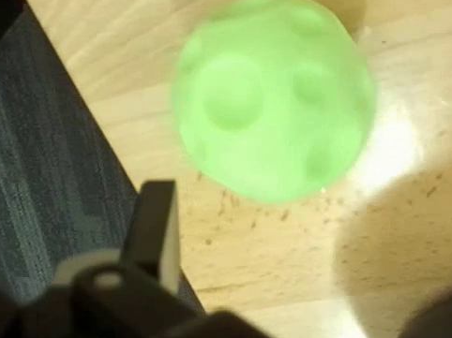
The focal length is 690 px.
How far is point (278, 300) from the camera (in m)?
0.305
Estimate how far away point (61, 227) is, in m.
1.356
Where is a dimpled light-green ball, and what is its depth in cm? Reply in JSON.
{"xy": [274, 96], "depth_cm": 19.2}
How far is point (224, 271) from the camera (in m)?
0.300
